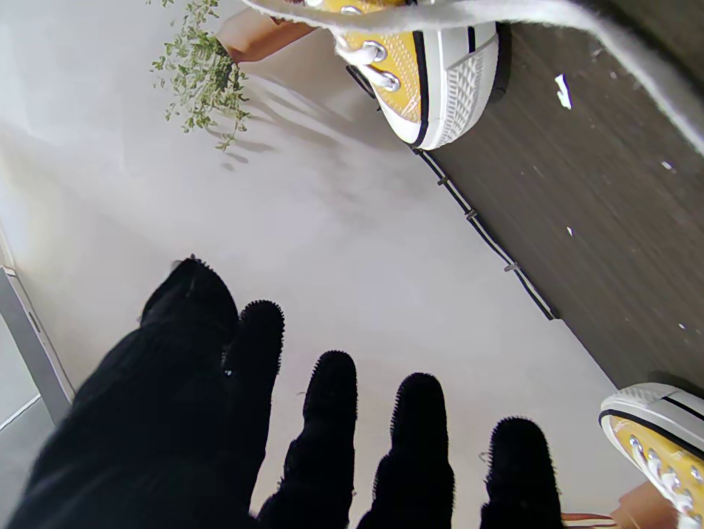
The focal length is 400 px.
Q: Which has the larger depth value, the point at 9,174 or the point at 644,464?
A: point at 9,174
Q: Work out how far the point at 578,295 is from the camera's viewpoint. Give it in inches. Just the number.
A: 12.7
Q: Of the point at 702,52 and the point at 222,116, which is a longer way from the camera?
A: point at 222,116
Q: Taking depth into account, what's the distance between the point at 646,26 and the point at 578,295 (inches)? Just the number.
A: 9.6
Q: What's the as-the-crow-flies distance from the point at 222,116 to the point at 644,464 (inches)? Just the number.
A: 20.2
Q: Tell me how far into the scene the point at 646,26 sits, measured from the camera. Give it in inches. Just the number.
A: 4.5
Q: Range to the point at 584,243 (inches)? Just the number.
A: 9.7
